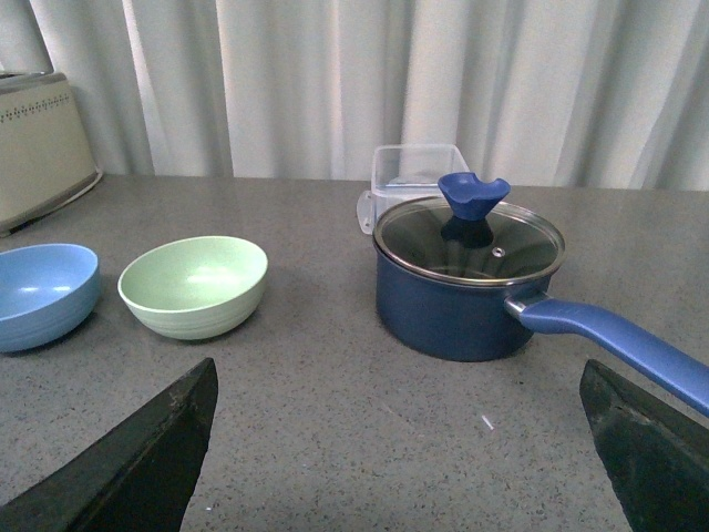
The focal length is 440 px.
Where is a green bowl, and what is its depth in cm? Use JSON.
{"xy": [193, 286], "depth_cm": 46.0}
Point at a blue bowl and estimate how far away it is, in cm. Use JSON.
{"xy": [41, 293], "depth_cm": 44.9}
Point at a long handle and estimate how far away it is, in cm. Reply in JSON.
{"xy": [622, 345], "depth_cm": 25.8}
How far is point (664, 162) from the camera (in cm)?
75.4
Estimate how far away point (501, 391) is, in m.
0.354
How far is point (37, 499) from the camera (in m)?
0.060
